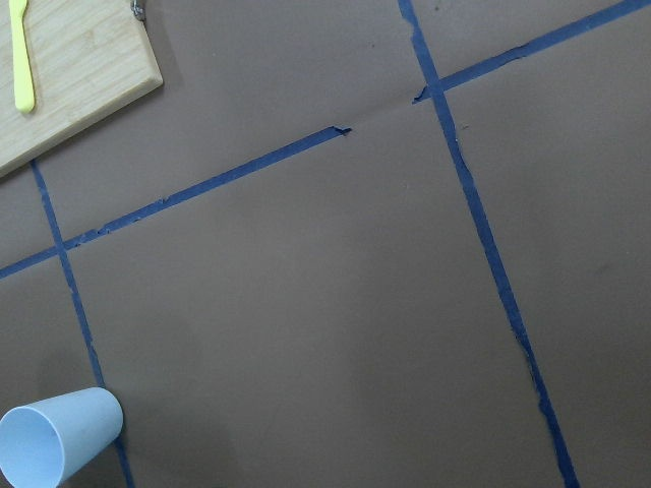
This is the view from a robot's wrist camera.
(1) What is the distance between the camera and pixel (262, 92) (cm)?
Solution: 40.8 cm
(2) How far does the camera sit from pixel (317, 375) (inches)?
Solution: 15.9 in
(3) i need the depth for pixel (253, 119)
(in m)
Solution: 0.411 m
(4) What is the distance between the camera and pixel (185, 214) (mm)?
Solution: 435 mm
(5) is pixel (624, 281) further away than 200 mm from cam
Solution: Yes
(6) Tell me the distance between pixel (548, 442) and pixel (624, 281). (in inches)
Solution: 5.2 in
